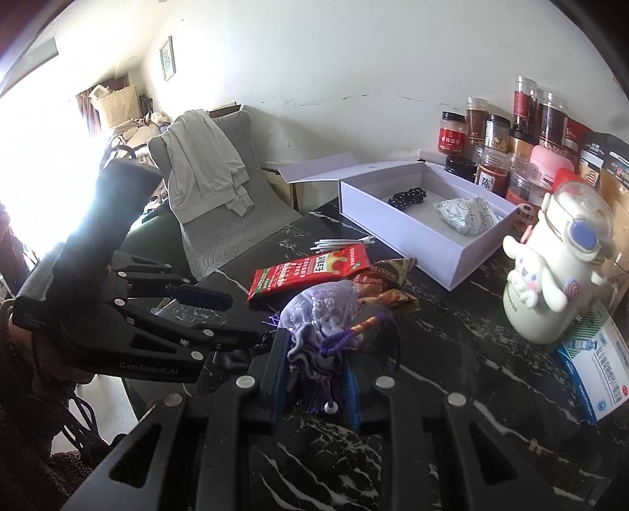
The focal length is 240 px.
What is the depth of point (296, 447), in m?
0.150
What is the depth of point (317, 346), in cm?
10.7
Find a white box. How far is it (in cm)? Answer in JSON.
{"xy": [448, 254], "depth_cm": 23.6}
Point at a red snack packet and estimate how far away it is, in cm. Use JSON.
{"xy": [306, 272], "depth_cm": 25.4}
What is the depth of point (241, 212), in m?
0.915
